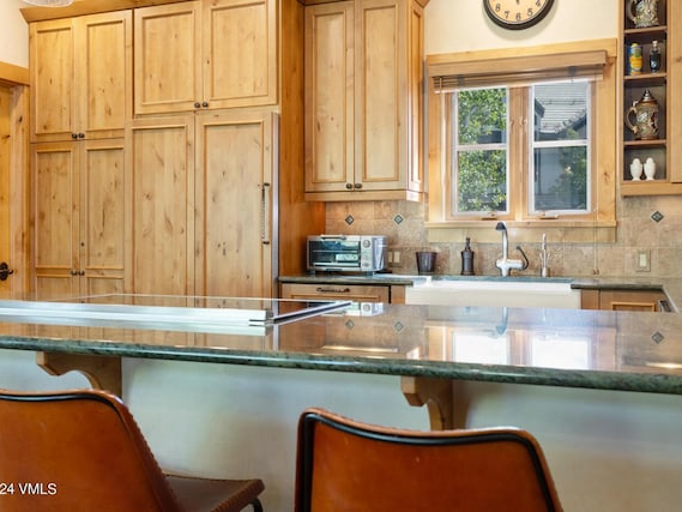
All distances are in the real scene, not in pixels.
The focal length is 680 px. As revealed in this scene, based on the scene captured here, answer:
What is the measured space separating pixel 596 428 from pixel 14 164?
4400mm

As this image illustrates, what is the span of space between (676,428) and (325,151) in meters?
3.21

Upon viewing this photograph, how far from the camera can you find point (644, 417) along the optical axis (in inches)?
51.3

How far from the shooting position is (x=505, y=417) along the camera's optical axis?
56.1 inches

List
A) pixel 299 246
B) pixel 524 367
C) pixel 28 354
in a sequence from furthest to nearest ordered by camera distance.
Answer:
pixel 299 246, pixel 28 354, pixel 524 367

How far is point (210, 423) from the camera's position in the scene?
1716 millimetres

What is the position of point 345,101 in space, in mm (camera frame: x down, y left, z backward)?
(-959, -30, -4192)

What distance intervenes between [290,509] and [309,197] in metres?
2.85

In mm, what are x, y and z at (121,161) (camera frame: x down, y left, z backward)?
(-615, 1424, -4418)

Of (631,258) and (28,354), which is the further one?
(631,258)

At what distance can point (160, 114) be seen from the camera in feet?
14.1

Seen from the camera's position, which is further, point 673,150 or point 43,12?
point 43,12

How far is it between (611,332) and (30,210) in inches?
166

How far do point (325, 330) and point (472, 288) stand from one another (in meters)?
2.38

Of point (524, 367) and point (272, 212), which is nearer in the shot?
point (524, 367)

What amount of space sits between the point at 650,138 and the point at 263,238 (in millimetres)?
2275

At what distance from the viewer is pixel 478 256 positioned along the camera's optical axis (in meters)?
4.31

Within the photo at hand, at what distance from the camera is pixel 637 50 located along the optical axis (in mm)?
3776

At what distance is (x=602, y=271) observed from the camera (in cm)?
403

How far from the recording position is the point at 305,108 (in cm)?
428

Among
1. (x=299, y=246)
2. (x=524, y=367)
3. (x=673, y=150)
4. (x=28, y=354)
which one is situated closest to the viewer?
(x=524, y=367)

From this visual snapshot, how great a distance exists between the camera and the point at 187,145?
421 centimetres

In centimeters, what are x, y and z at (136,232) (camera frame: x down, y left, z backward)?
(-15, 132, -437)
